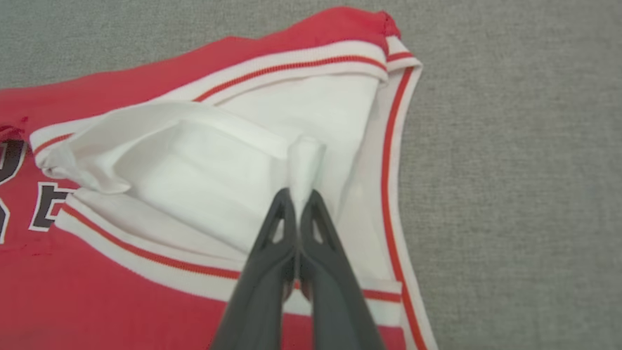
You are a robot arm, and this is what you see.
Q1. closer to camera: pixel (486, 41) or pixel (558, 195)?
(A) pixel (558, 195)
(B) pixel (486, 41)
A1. A

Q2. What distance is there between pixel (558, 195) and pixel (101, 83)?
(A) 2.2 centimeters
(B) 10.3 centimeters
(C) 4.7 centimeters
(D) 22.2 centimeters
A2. D

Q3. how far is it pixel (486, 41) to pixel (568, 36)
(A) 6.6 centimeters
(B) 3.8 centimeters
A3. B

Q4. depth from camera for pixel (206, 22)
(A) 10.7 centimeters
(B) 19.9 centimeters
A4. B

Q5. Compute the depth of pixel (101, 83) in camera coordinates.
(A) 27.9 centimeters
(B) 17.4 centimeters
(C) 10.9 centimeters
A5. B

